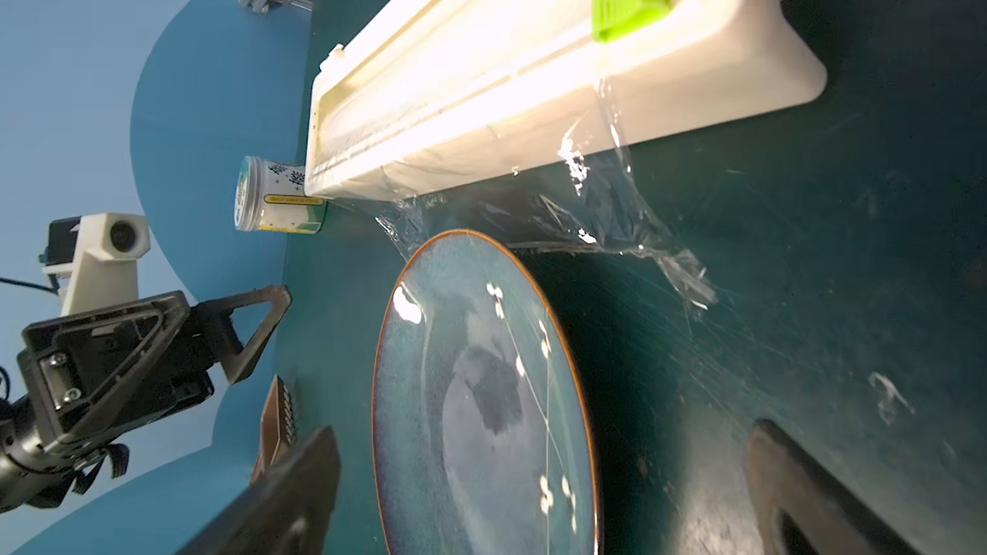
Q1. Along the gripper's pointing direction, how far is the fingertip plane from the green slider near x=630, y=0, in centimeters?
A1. 6

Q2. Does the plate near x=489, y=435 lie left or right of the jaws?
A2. left

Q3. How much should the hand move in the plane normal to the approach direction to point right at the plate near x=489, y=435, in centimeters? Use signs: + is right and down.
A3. -2, 13

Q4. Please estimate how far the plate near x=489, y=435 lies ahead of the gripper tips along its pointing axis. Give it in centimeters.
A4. 11

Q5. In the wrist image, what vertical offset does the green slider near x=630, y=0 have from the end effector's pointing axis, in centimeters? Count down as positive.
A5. -8

